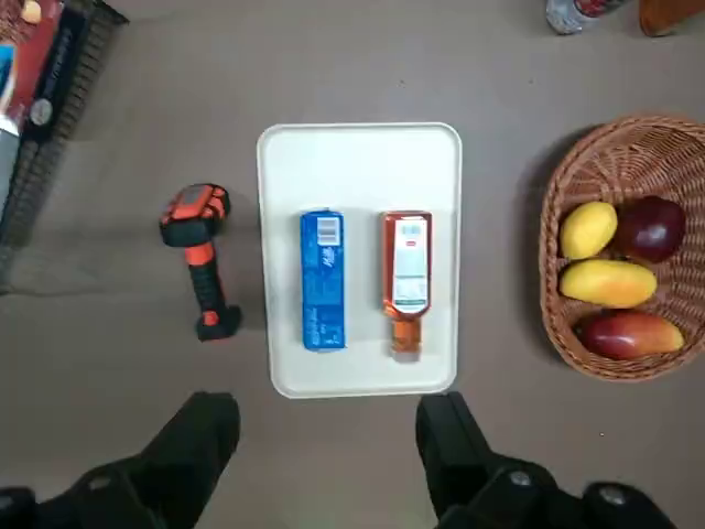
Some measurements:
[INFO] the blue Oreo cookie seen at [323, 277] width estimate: 52 mm.
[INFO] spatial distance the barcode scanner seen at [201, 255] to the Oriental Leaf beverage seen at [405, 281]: 246 mm.
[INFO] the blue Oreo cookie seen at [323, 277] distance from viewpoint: 530 mm.
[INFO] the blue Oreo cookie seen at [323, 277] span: 178 mm.
